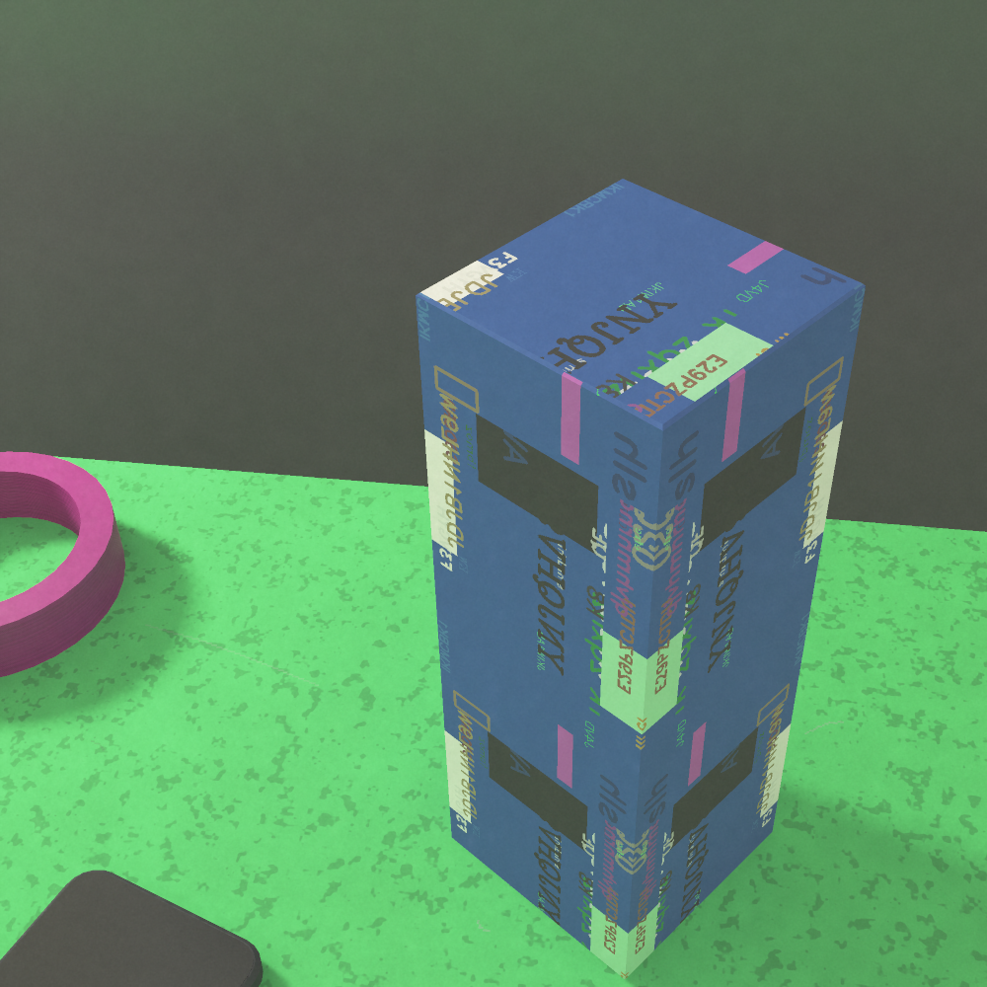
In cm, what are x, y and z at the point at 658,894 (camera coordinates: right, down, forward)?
(4.7, 11.3, 41.6)

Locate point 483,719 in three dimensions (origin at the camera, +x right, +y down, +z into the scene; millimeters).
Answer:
(-3, 63, 411)

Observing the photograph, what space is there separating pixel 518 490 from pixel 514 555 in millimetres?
22

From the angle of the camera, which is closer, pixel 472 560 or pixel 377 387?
pixel 472 560

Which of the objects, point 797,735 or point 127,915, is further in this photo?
point 797,735

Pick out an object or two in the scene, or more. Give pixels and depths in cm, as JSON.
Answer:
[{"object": "box", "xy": [627, 548], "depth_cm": 32.2}]

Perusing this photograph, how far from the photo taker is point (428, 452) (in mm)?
362

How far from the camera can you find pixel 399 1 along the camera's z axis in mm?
691

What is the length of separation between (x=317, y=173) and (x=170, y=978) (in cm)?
45.3

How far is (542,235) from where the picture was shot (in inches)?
13.76

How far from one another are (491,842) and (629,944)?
0.054 metres

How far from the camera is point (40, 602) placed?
0.517 m

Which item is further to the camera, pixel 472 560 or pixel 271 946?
pixel 271 946

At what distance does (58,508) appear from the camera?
1.894ft

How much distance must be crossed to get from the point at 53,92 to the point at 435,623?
386 millimetres

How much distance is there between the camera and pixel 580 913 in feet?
1.402

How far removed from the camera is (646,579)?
32.3 centimetres

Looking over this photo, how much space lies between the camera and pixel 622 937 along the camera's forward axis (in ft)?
1.364
